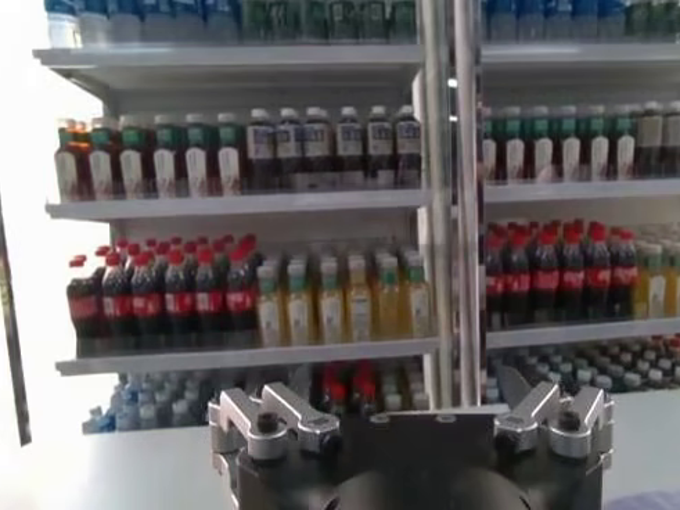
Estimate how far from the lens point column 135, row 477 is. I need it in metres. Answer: approx. 0.491 metres
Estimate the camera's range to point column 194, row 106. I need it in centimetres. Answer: approx. 141.3 centimetres
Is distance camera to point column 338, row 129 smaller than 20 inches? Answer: no
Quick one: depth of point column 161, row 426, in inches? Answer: approx. 44.6 inches
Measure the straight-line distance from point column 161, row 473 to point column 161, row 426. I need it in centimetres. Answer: approx. 70.6 centimetres
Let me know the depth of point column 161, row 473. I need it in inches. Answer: approx. 19.5 inches
